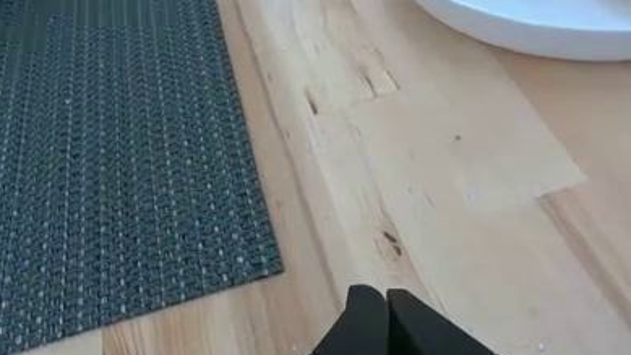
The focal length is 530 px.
Prompt: Tell me the distance between the camera and the point at [401, 98].
a) 161.8 centimeters
b) 22.1 centimeters
c) 42.9 centimeters
d) 83.3 centimeters
Response: b

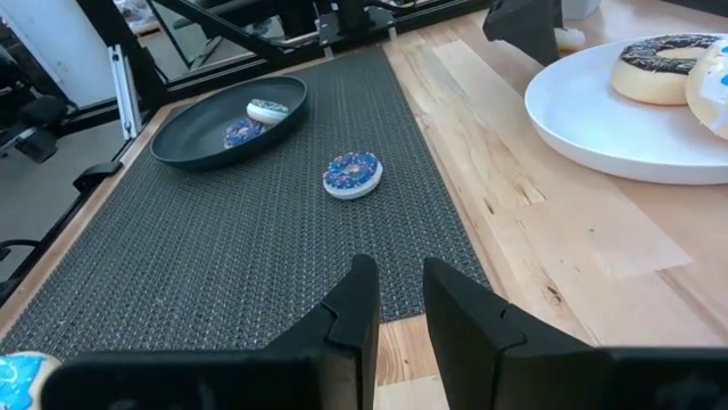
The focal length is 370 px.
Prompt: Tell me the distance between the camera and the point at [602, 41].
a) 71.9 centimeters
b) 12.5 centimeters
c) 22.4 centimeters
d) 40.1 centimeters
Response: d

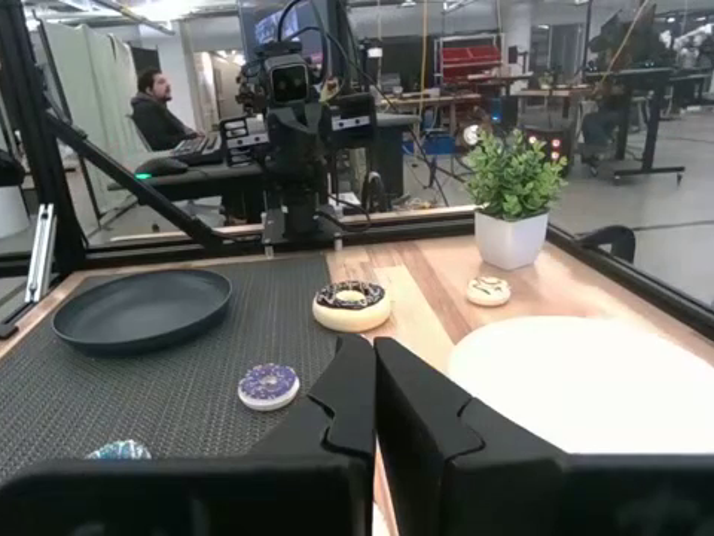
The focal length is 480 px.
Prompt: Tell me the distance between the camera and the point at [519, 311].
a) 52.1 centimeters
b) 81.1 centimeters
Response: a

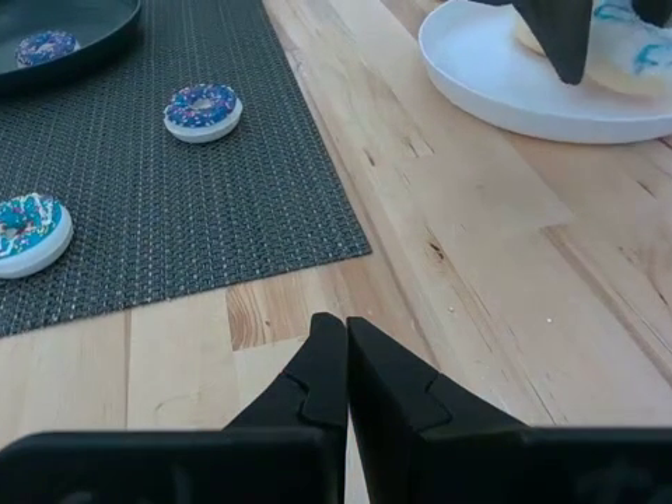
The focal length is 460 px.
Prompt: Tell me the distance between the camera and the point at [464, 384].
a) 29.2 centimeters
b) 17.5 centimeters
Response: b

